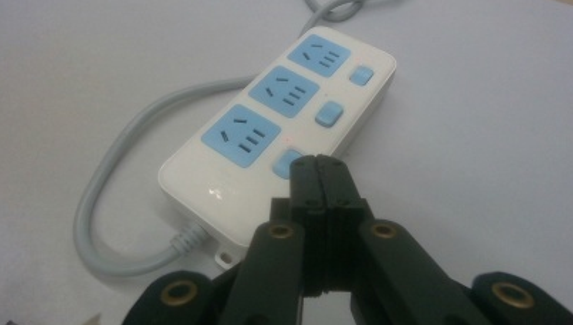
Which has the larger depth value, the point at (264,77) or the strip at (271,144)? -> the point at (264,77)
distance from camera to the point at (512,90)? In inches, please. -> ~9.5 in
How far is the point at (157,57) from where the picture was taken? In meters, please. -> ~0.248 m
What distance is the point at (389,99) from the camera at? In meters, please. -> ~0.232 m
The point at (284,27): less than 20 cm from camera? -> no
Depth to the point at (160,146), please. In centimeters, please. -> ~20.6 cm
